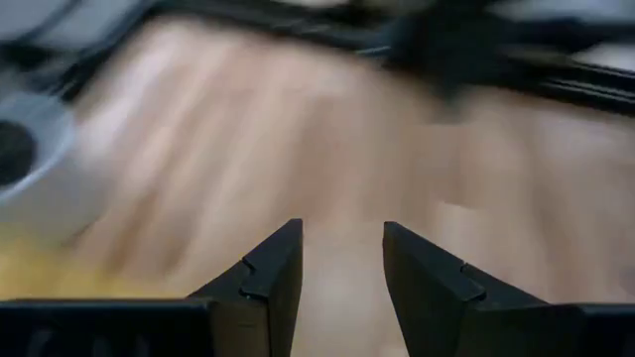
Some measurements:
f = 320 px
delta depth the point at column 250, row 63 vs the point at column 232, row 238? Round it.
0.12 m
What's the 3D distance the point at column 106, row 204 to the point at column 250, row 63? Round it.
0.22 m
How far from the point at column 314, row 233 is the point at column 278, row 181? Round it.
0.06 m
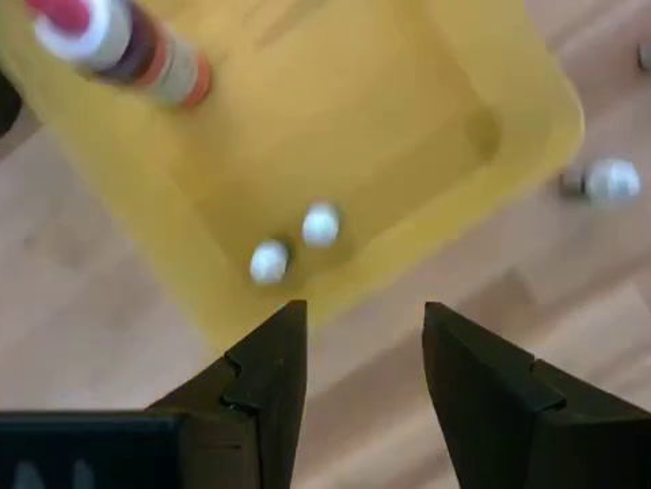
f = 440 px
delta depth the point at column 494, row 290 vs the point at column 254, row 359? Round it.
0.18 m
What's the 3D distance the point at column 535, row 385 to the point at column 380, row 137? Round it.
0.19 m
How far from the point at column 494, row 290 is the point at column 254, row 359? Round it.
0.21 m
